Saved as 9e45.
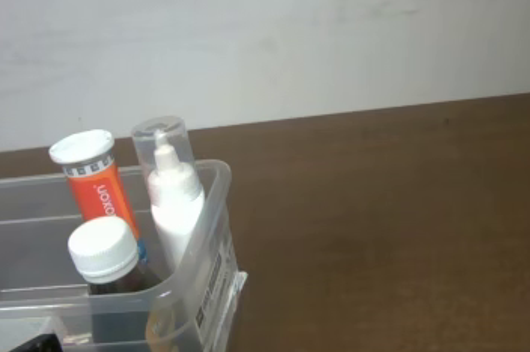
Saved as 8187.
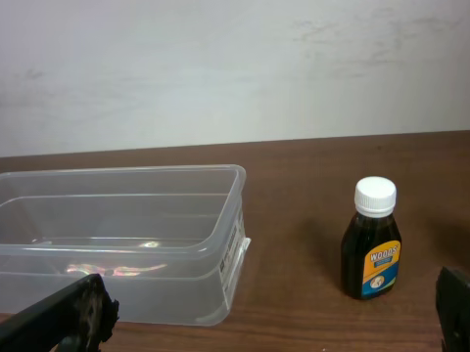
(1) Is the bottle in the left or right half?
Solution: right
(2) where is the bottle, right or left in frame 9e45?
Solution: left
